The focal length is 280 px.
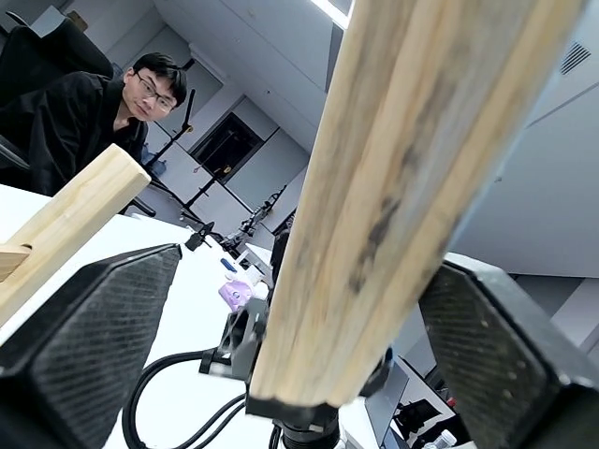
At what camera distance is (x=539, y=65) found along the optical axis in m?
0.05

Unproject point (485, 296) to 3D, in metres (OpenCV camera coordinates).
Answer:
(0.039, 0.012, 0.059)

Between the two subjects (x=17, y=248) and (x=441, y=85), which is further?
(x=17, y=248)

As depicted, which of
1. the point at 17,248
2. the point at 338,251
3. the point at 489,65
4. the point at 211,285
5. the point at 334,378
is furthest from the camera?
the point at 211,285

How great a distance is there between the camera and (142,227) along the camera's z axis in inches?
36.43

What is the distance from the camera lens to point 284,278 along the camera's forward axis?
81mm

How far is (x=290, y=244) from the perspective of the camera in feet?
0.25

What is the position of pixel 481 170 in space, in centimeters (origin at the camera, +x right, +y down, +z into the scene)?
(4.1, -1.5, 6.3)

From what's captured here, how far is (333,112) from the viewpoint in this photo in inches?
2.44

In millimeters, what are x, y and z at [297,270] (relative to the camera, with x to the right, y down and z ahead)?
(-1, 9, 78)

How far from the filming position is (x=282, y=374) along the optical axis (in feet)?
0.32

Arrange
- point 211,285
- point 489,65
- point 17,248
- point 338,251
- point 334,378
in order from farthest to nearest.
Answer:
point 211,285
point 17,248
point 334,378
point 338,251
point 489,65

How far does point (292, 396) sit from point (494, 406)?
0.07 metres

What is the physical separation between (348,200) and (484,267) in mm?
35

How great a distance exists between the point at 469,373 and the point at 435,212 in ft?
0.12

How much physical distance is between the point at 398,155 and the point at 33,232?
26.4 cm

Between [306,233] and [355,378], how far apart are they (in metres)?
0.06

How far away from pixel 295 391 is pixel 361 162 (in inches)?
3.18

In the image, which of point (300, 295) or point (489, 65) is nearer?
point (489, 65)

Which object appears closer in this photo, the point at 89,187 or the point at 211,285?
the point at 89,187

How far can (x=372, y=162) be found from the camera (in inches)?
2.48

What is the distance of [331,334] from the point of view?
85 mm

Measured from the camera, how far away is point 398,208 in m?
0.07
